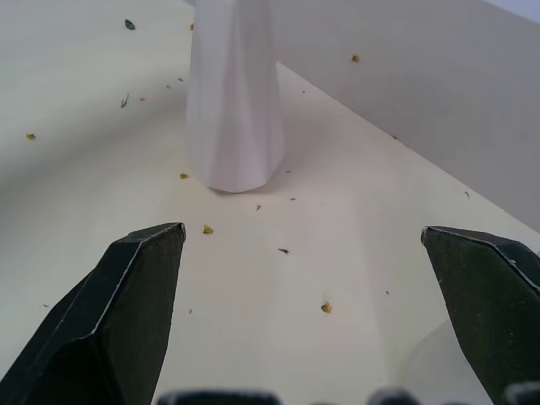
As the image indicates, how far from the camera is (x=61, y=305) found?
6.3 centimetres

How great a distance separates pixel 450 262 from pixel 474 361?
0.069ft

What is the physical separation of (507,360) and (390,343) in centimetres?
18.0

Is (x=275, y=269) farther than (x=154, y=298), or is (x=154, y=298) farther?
(x=275, y=269)

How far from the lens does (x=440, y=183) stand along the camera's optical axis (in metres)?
0.339

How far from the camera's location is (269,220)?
0.975ft

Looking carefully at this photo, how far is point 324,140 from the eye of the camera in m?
0.364

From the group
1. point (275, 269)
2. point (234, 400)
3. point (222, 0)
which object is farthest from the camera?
point (275, 269)

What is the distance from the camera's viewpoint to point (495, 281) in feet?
0.244

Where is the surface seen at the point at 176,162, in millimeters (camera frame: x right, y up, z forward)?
(-77, 33, 328)

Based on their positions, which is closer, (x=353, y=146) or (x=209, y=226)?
(x=209, y=226)

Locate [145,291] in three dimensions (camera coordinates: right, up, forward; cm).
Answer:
(-2.4, -1.7, 7.5)

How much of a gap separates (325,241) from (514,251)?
21.5cm

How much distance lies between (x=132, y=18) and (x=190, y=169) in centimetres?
28.8

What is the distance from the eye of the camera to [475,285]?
0.081 metres

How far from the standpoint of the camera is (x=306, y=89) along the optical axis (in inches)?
16.40

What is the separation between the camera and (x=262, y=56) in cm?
24.6

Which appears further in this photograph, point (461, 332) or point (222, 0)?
point (222, 0)

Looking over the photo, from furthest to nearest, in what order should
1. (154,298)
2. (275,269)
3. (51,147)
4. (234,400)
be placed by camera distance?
(51,147) > (275,269) > (154,298) > (234,400)

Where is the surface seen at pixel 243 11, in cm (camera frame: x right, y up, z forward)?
(-1.5, 10.9, 22.2)

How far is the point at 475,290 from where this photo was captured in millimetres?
81

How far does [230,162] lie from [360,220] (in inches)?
4.27

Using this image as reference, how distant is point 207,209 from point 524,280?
0.248 metres
